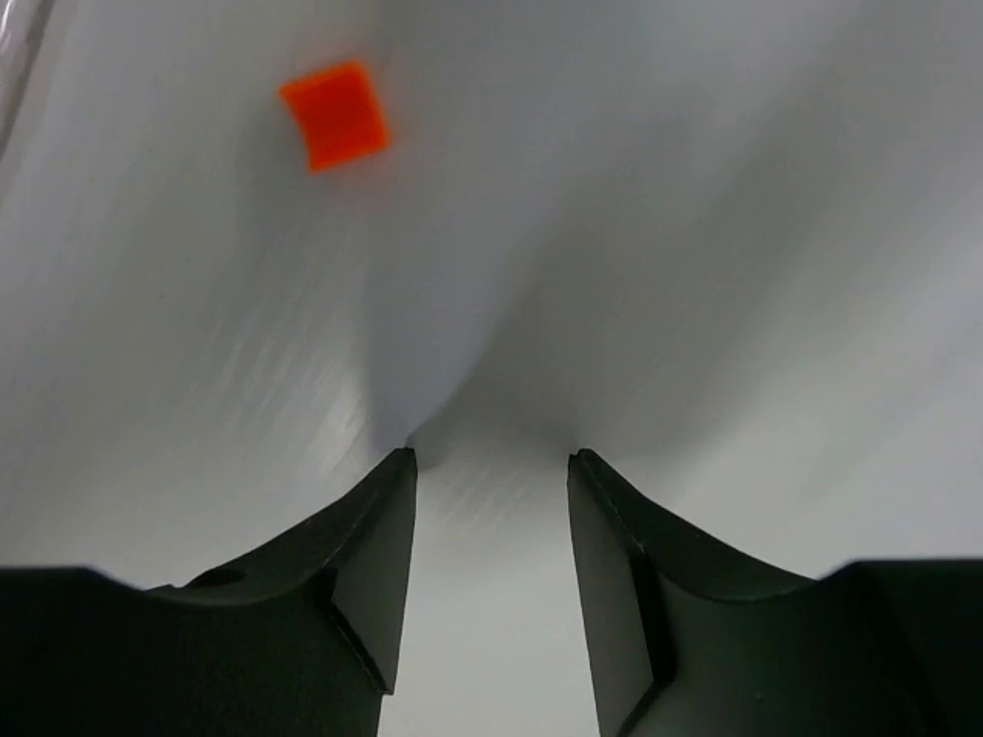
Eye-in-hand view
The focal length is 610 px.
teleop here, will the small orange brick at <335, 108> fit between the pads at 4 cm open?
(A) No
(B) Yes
(B) Yes
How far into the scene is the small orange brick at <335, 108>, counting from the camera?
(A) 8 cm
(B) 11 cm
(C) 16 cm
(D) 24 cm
(B) 11 cm
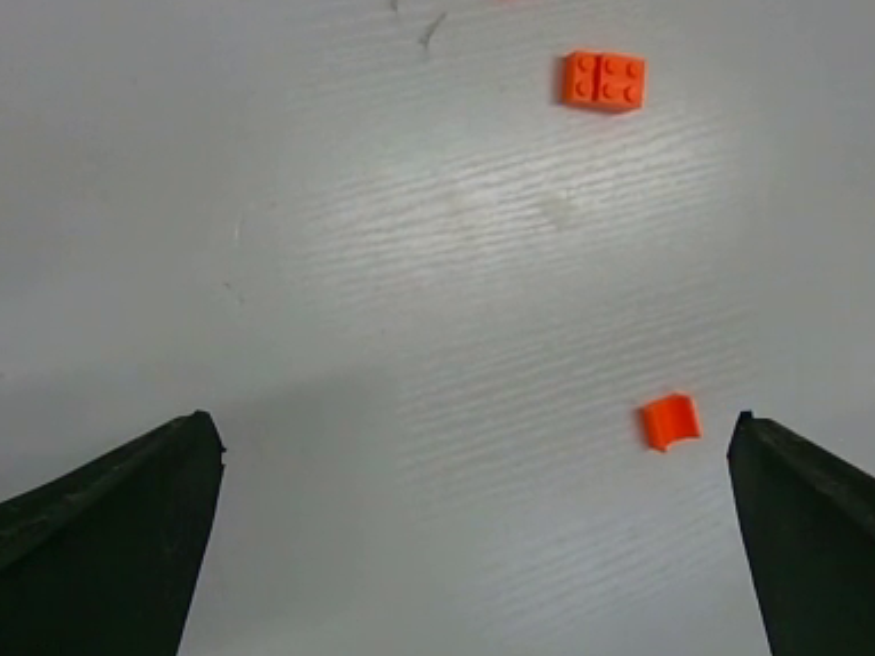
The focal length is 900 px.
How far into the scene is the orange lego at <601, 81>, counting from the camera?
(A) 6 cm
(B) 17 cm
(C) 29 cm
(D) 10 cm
(C) 29 cm
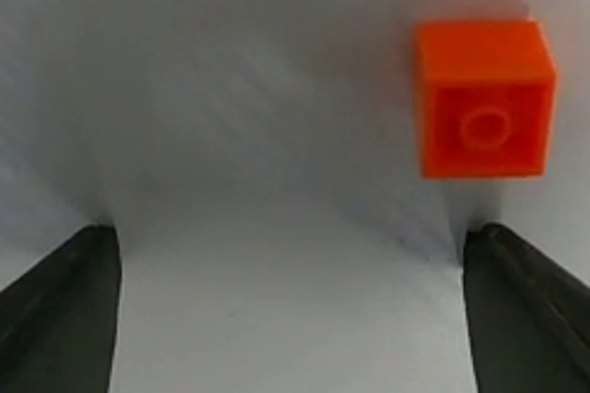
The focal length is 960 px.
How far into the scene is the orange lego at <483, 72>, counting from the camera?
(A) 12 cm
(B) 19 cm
(A) 12 cm
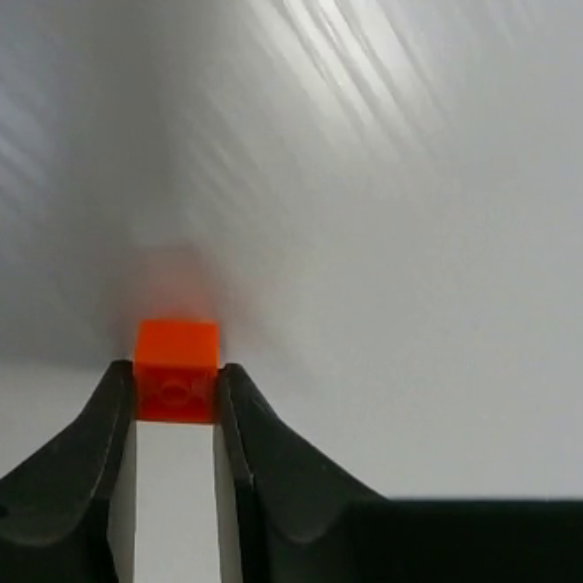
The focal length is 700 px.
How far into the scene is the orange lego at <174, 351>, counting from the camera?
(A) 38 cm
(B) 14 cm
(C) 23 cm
(B) 14 cm
